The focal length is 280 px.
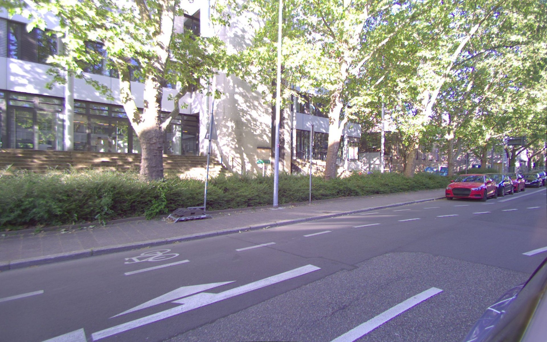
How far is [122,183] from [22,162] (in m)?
7.63

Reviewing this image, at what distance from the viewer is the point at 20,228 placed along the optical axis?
6173mm

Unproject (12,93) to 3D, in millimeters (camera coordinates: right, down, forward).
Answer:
(-17412, -4805, 19119)

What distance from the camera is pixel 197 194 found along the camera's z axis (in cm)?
903

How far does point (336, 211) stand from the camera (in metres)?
10.2

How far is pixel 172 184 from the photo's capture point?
8.43m

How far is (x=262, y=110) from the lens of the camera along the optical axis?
20524mm

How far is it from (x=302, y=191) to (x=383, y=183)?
7253 millimetres

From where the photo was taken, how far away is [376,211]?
10706 mm

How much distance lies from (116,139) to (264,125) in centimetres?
1173

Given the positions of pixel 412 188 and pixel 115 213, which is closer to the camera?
pixel 115 213

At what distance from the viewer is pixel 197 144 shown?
22.8 metres

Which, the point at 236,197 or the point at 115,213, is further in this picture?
the point at 236,197

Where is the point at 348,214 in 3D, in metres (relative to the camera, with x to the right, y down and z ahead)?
(2.82, 1.61, 10.11)

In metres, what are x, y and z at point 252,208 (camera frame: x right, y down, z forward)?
(-0.61, 1.38, 10.05)

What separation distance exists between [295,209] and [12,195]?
25.7ft

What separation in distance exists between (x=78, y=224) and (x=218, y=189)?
4137 mm

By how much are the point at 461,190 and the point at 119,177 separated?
16.0 metres

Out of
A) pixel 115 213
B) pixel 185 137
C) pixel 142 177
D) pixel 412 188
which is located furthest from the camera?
pixel 185 137

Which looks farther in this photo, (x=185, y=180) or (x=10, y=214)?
(x=185, y=180)

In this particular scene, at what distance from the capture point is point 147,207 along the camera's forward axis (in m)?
7.84

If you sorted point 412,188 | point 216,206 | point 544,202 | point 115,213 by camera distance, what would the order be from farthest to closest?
point 412,188 → point 544,202 → point 216,206 → point 115,213

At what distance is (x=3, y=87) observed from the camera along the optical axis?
602 inches
